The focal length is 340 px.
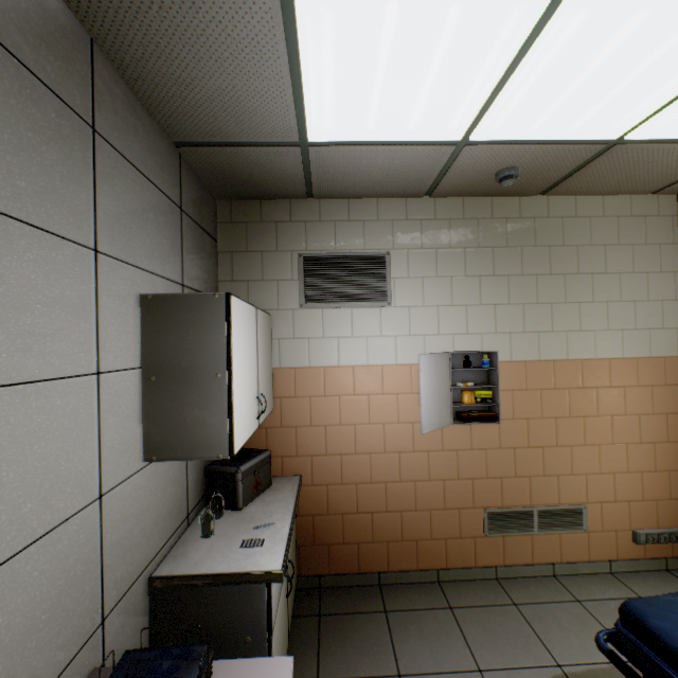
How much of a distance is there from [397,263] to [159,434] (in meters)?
2.20

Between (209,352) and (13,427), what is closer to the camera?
(13,427)

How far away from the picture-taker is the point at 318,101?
1743mm

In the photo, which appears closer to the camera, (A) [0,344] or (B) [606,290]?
(A) [0,344]

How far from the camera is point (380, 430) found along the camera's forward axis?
2.90 metres

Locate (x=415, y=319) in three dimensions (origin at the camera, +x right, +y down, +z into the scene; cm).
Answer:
(66, -17, 293)

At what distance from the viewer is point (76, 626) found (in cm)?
120

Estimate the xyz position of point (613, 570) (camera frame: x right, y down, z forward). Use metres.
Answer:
(2.38, 2.00, 2.93)

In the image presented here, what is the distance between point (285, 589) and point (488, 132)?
10.1 feet

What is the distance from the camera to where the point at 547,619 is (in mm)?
2465

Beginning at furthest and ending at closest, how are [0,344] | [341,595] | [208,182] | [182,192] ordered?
[341,595]
[208,182]
[182,192]
[0,344]

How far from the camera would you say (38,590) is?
3.43ft

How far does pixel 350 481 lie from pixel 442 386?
1128 millimetres

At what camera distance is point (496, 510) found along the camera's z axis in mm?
2914

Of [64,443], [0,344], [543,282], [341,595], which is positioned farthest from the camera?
[543,282]

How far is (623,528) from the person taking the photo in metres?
2.96

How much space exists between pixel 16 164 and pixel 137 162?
746mm

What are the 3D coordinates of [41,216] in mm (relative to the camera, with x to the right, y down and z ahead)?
(-959, -395, 1094)

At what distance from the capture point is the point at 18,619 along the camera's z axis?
977 mm

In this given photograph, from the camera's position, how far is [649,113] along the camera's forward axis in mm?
1914

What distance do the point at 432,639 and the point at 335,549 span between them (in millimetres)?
912

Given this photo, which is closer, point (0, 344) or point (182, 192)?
point (0, 344)

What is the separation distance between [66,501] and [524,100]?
8.86 ft
